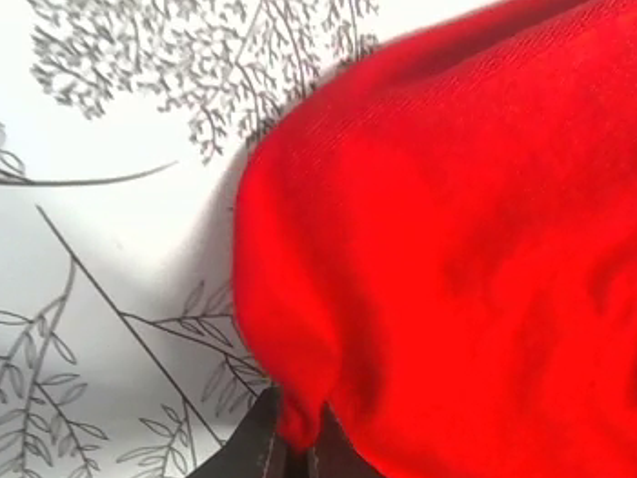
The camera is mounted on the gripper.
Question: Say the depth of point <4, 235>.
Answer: The distance between the lens and point <4, 235> is 109 millimeters.

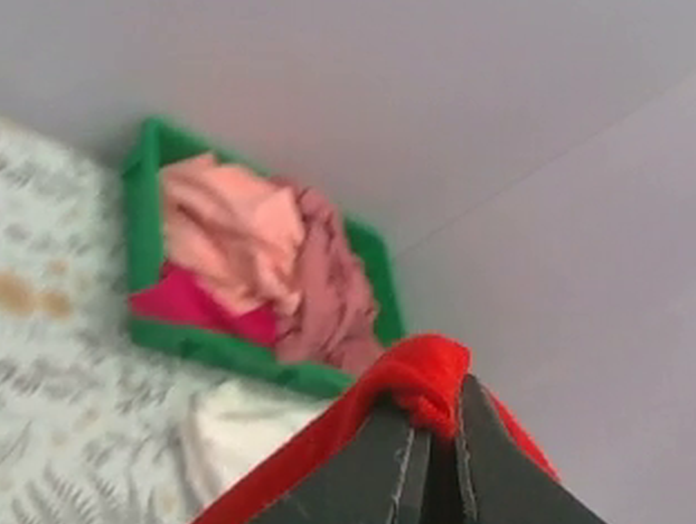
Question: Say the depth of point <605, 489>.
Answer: The distance between the lens and point <605, 489> is 921 millimeters.

